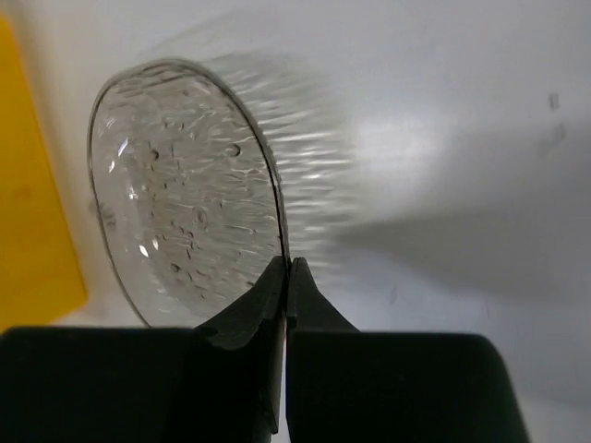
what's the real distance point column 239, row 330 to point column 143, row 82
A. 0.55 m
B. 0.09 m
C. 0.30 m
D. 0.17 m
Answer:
D
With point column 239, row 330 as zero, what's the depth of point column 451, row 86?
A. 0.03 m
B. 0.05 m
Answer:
B
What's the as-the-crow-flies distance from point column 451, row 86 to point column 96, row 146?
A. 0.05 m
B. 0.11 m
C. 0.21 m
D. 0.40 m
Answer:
C
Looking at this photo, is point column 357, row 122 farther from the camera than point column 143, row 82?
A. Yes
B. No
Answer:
B
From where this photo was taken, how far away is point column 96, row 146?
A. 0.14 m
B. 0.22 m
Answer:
B
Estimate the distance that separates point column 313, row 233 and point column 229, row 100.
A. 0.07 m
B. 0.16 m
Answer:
A
